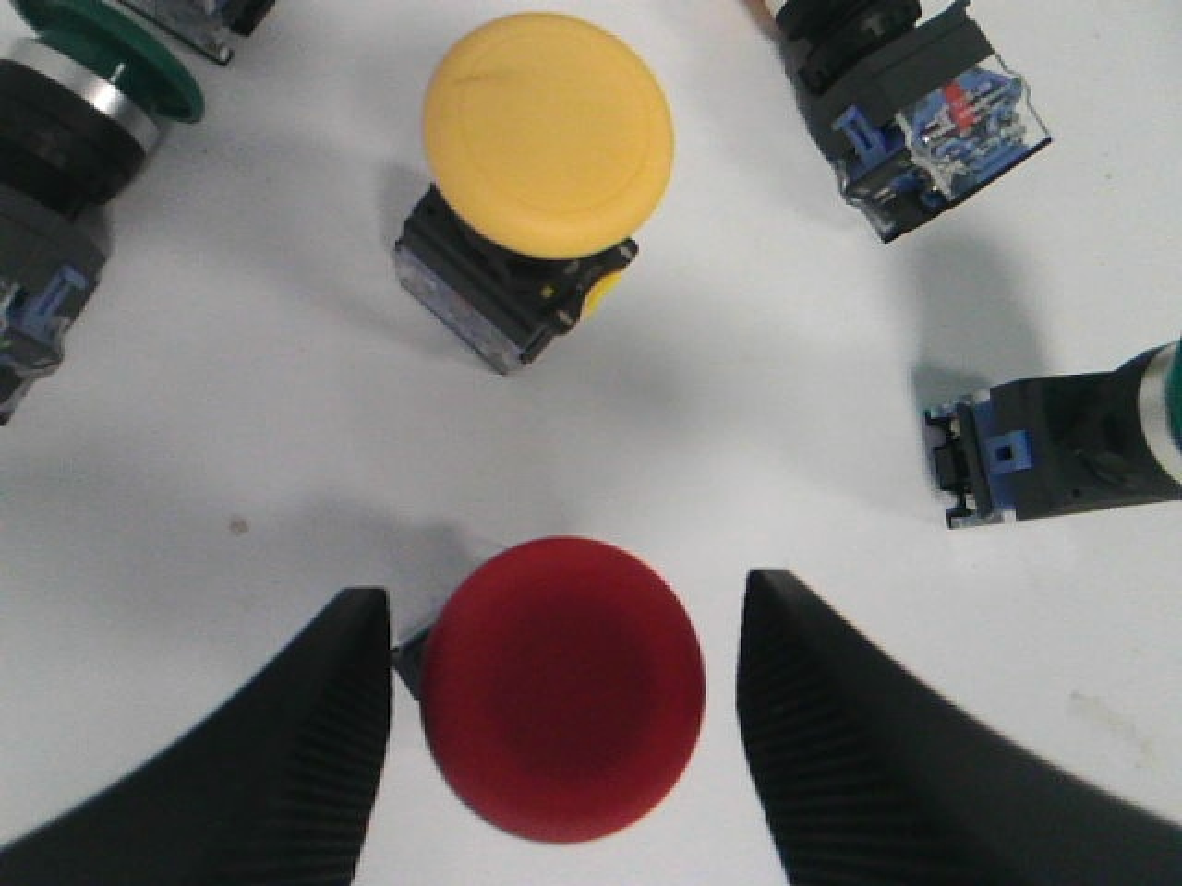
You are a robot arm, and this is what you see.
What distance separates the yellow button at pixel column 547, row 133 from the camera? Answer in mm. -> Roughly 137mm from the viewpoint.
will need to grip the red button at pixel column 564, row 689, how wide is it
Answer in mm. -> The red button at pixel column 564, row 689: about 39mm.
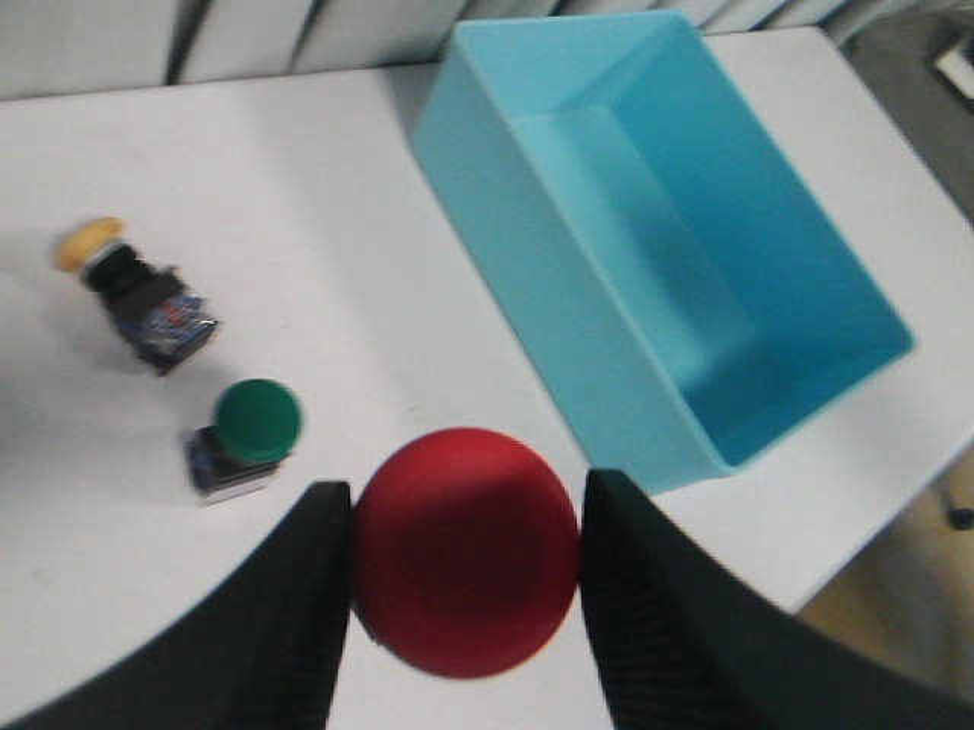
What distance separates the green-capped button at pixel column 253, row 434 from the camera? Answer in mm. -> Roughly 320mm from the viewpoint.
